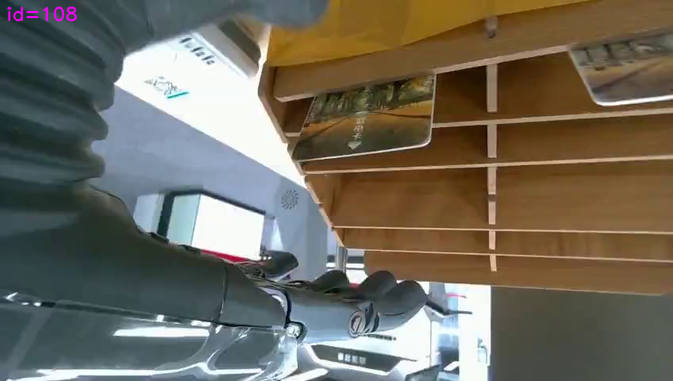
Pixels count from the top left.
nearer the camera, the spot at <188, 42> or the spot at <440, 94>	spot at <440, 94>
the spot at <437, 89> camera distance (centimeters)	16
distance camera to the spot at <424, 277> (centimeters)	25
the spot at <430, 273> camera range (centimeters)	25
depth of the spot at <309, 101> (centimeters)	18
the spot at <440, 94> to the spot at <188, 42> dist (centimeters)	14
